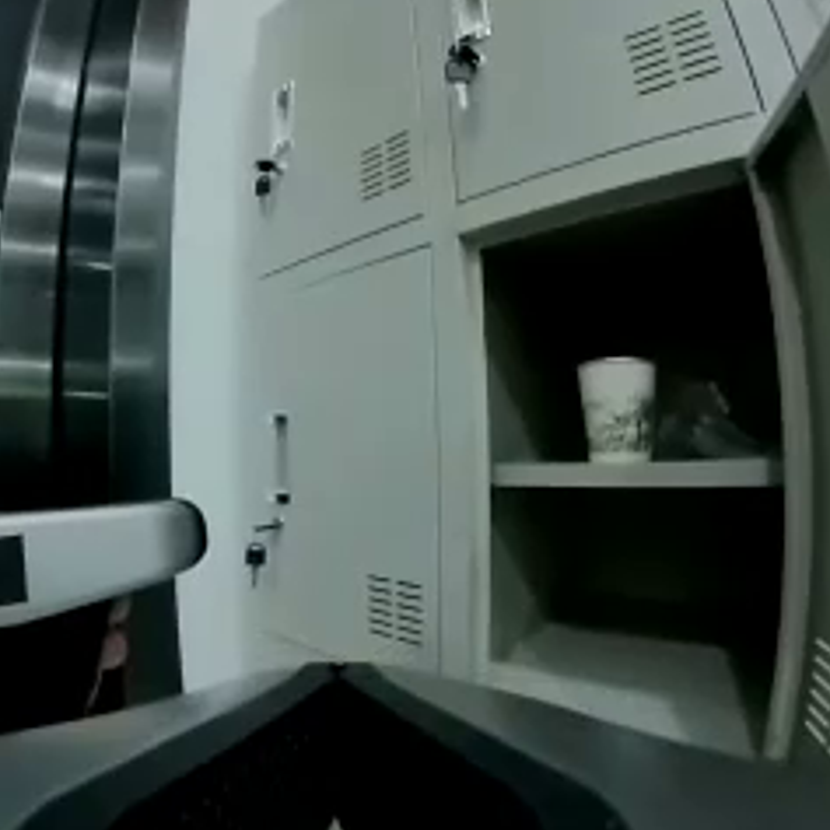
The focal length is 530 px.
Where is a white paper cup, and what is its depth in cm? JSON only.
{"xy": [614, 386], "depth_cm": 42.5}
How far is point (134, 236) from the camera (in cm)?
58.6
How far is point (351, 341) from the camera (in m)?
0.552
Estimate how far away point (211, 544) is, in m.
0.654
